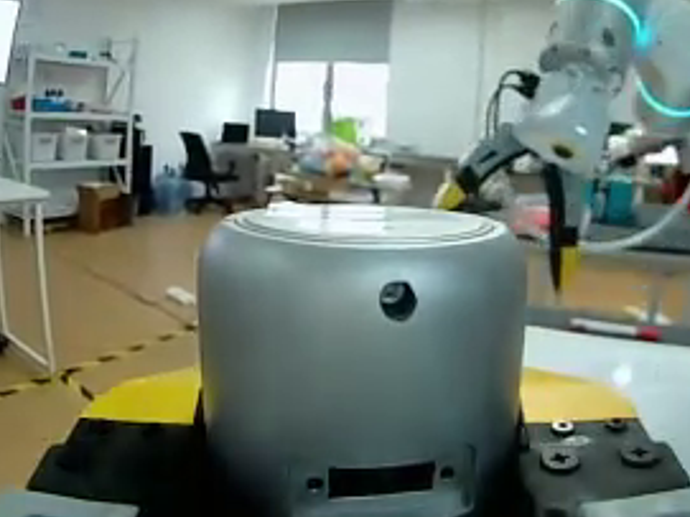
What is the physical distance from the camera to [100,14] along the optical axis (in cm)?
427.7

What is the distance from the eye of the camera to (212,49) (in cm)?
534.6

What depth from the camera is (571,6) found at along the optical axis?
479 millimetres

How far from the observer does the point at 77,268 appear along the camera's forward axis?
10.545 feet

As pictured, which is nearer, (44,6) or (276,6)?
(44,6)

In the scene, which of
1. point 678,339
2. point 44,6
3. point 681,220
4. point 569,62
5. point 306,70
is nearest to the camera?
point 569,62

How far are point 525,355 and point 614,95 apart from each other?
14.01 inches

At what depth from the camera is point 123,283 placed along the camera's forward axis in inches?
122.37

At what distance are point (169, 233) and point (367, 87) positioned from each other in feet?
7.74

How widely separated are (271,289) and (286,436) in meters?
0.02

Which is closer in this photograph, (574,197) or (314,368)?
(314,368)

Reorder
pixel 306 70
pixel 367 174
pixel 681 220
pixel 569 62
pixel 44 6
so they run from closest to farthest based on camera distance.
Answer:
pixel 569 62 < pixel 681 220 < pixel 367 174 < pixel 44 6 < pixel 306 70

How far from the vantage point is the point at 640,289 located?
330.9cm

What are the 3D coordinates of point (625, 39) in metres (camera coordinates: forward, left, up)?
(0.455, -0.283, 0.208)

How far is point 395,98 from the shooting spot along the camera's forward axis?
5004mm

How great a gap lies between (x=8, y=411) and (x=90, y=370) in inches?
18.31

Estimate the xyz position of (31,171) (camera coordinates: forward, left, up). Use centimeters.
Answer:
(398.4, 265.7, 60.1)

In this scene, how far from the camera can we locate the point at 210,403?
0.08m

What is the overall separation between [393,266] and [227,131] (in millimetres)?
5833

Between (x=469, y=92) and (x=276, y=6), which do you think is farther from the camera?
(x=276, y=6)

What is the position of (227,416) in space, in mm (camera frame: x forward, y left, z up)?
(79, 18, -25)

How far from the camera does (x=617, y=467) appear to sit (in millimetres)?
68

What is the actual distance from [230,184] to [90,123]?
1612 millimetres
